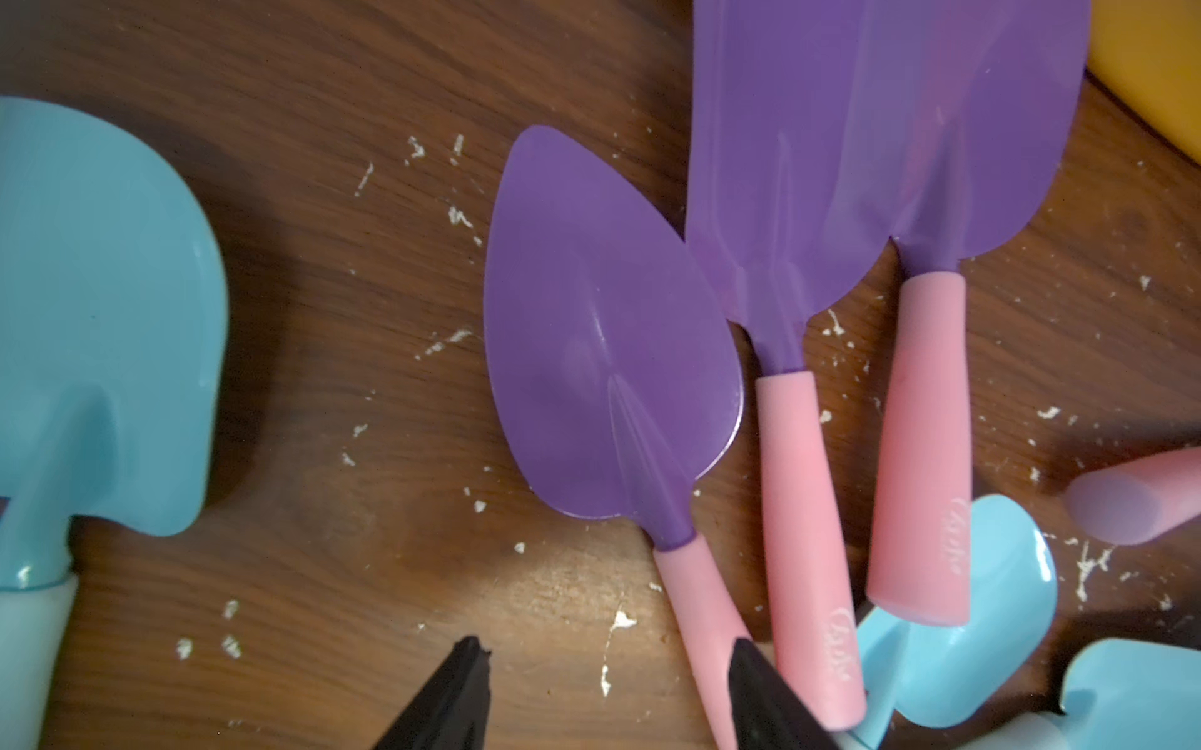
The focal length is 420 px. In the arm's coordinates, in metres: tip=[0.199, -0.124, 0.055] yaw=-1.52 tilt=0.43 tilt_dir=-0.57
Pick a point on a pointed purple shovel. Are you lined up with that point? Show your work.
Pointed purple shovel: at (604, 363)
Spot straight below the gripper: (566, 551)
Error right in the image ≈ 0.010 m
Error up in the image ≈ 0.057 m
Image right, in the arm's axes = (cos(yaw), sin(yaw)) = (cos(-1.52), sin(-1.52)) = (0.051, -0.999)
Image up, in the arm's axes = (-sin(yaw), cos(yaw)) = (0.999, 0.051)
Move = error right × image right + error up × image up = 0.010 × (0.051, -0.999) + 0.057 × (0.999, 0.051) = (0.057, -0.007) m
New position = tip + move = (0.199, -0.124) + (0.057, -0.007) = (0.256, -0.131) m
Length of the move = √(0.057² + (-0.007)²) = 0.057 m
Lined up (within 0.02 m)? 0.057 ≥ 0.02, so no
